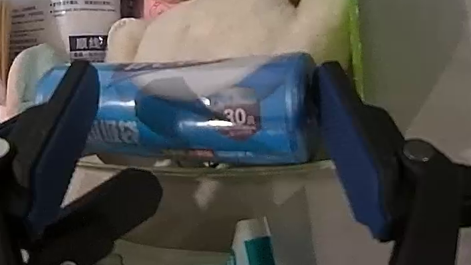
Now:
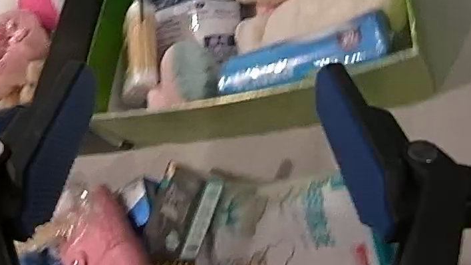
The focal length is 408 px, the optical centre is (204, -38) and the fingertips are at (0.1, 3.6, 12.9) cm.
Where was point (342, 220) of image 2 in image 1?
out of view
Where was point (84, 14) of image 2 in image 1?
out of view
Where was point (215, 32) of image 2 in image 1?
[84, 31]
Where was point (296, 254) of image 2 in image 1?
out of view
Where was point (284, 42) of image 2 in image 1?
[161, 70]
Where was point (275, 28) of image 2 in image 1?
[152, 46]
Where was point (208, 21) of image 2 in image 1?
[76, 15]
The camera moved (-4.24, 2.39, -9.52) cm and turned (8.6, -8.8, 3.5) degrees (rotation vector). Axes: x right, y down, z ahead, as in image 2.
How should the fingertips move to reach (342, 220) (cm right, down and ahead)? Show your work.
Match in image 1: out of view, so can't triangulate
Depth ≈ 18.6 cm
Right of the camera ≈ 7.8 cm
Down from the camera ≈ 14.5 cm
From the fingertips = (right, down, depth) - fingertips = (7.8, 14.5, 18.6) - (0.1, 3.6, 12.9) = (7.7, 10.9, 5.7) cm
Between the fingers? no
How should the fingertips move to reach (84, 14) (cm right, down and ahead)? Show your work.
Match in image 1: out of view, so can't triangulate
Depth ≈ 37.3 cm
Right of the camera ≈ -11.5 cm
Down from the camera ≈ 4.9 cm
From the fingertips = (right, down, depth) - fingertips = (-11.5, 4.9, 37.3) - (0.1, 3.6, 12.9) = (-11.6, 1.3, 24.4) cm
Between the fingers? no
